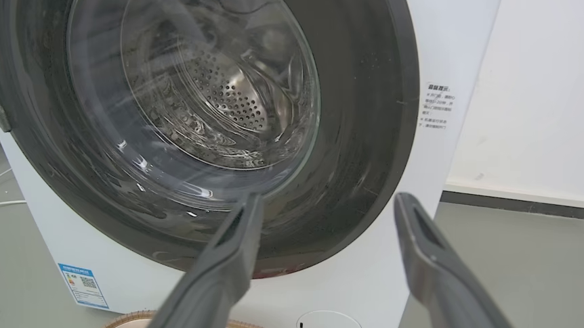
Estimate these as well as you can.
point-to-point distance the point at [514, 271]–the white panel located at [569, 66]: 54.9 centimeters.
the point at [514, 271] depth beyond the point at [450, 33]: 46.3 centimeters.
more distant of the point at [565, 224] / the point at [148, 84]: The point at [565, 224].
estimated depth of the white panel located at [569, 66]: 80.3 centimeters.
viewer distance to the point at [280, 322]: 58.0 centimeters.
